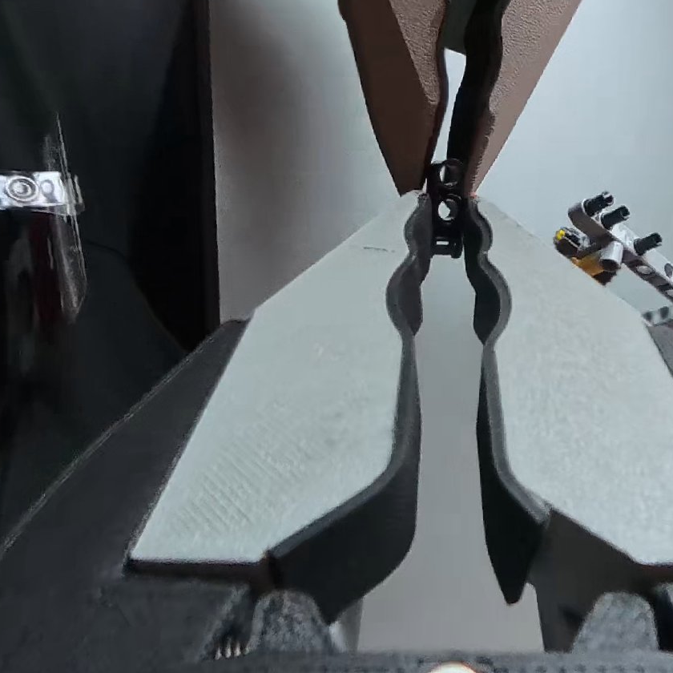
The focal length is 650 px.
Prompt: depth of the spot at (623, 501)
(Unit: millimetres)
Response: It's 68 millimetres away.

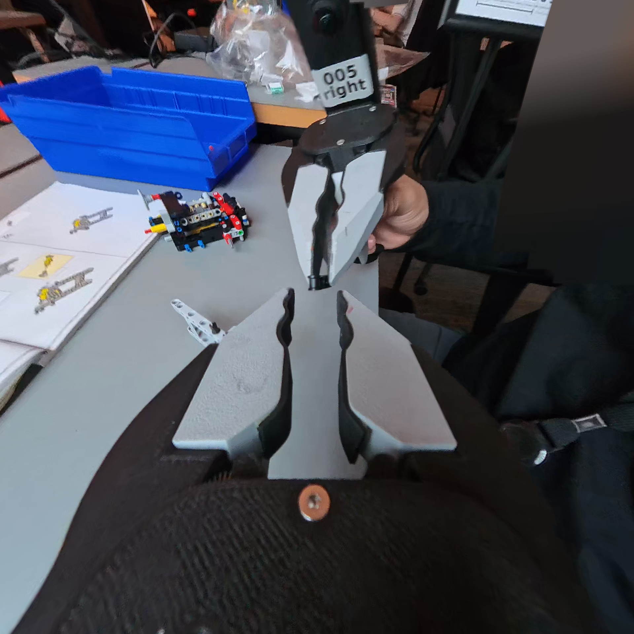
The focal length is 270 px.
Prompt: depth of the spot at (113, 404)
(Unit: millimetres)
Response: It's 206 millimetres away.

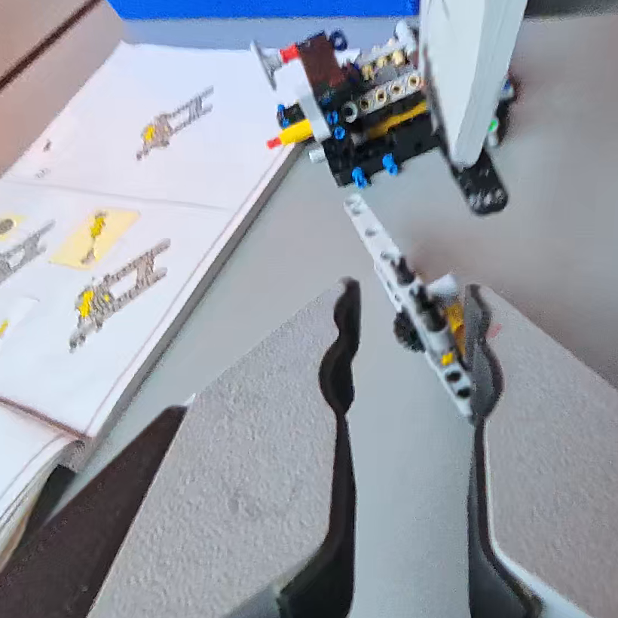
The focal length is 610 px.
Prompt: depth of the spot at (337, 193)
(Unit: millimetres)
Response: It's 302 millimetres away.

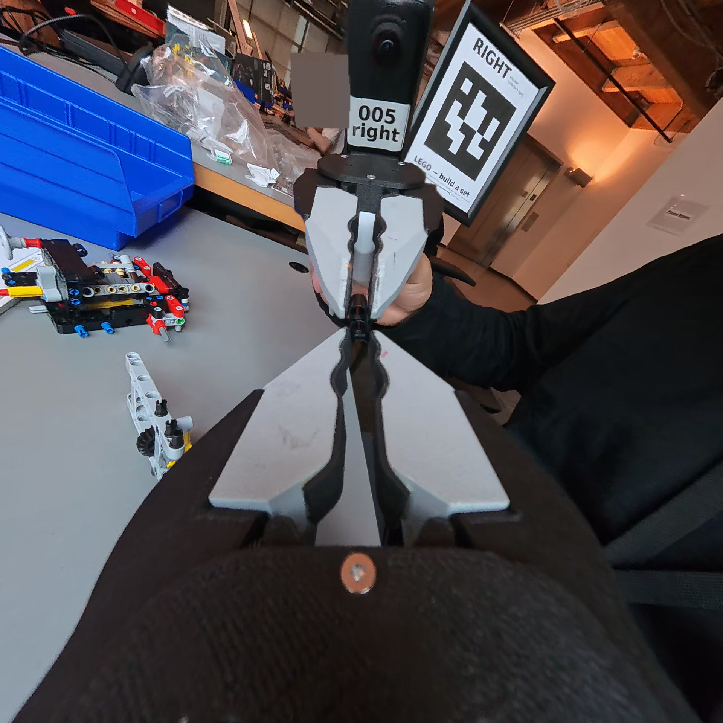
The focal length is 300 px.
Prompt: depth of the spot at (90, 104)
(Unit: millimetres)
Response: It's 391 millimetres away.

